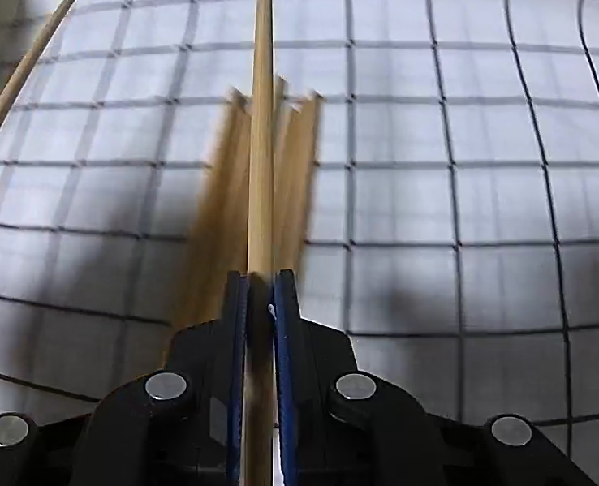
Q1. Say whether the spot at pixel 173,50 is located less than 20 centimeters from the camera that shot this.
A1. No

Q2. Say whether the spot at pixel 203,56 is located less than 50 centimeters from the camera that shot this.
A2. Yes

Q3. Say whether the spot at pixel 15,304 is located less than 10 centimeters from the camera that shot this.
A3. No

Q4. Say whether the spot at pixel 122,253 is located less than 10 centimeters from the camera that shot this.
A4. No

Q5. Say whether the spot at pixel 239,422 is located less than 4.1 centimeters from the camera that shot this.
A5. No

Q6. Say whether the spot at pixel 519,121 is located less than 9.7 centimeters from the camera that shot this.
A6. No

